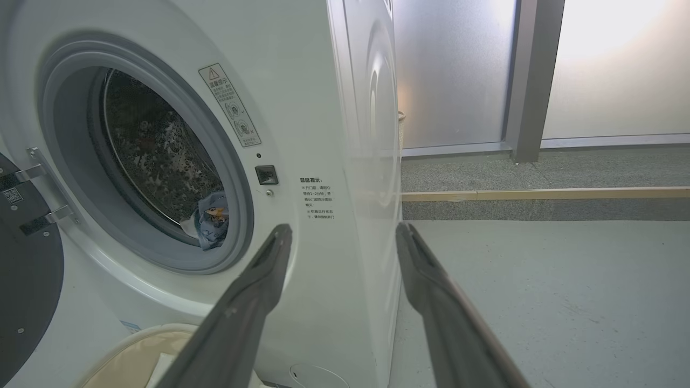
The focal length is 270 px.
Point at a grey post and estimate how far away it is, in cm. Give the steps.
Pixel: (531, 81)
Opposite edges: (512, 77), (551, 83)
Size in the image = sqrt((551 - 512)**2 + (83 - 77)**2) = 39 px
Physical size ~ 12.8 cm
Depth = focal length * physical size / size in the image = 270 * 12.8 / 39 = 88.6 cm
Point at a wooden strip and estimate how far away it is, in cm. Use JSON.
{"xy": [539, 194], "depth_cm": 84.7}
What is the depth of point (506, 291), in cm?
67.9
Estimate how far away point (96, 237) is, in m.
0.459
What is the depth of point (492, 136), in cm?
109.9
